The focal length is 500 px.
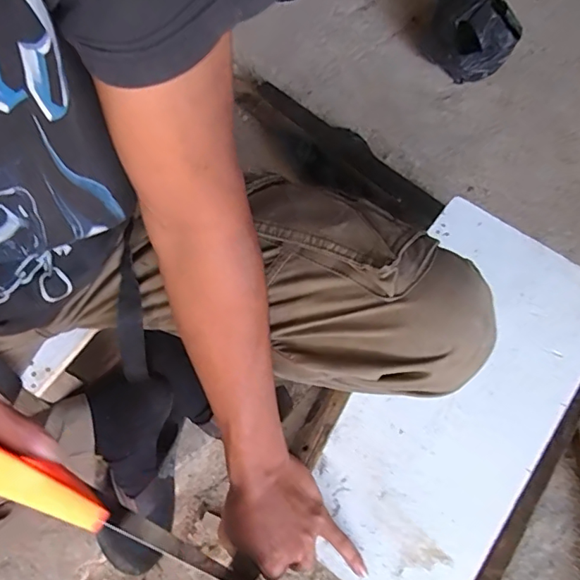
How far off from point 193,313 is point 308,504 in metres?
0.22

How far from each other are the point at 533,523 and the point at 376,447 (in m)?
0.38

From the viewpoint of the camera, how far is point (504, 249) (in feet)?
1.93

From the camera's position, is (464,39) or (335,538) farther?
(464,39)

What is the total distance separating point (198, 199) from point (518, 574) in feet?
2.31

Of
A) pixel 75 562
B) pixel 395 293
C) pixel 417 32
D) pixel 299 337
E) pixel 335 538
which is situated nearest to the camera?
pixel 395 293

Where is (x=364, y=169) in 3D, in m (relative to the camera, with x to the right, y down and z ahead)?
(0.136, -0.219, 0.902)

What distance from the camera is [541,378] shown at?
1.749ft

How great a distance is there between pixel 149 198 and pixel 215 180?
42mm

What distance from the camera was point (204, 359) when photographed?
37.1 cm

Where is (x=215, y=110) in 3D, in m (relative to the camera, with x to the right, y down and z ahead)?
(-0.039, -0.093, 0.256)

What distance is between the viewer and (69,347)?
1.929 ft

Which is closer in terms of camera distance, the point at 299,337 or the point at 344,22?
the point at 299,337

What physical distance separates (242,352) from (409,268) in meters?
0.14

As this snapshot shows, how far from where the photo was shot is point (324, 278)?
37.1cm

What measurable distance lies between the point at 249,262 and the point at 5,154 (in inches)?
6.06

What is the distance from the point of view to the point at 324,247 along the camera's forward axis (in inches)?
14.47

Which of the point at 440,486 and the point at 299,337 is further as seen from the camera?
the point at 440,486

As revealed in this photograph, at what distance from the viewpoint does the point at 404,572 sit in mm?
462

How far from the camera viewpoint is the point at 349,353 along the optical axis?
1.221 feet

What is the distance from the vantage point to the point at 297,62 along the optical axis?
1018 millimetres

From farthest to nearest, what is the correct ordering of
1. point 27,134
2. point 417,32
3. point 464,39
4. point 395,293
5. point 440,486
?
point 417,32, point 464,39, point 440,486, point 395,293, point 27,134

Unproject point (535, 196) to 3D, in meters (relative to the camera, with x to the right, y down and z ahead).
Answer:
(0.435, -0.165, 0.881)
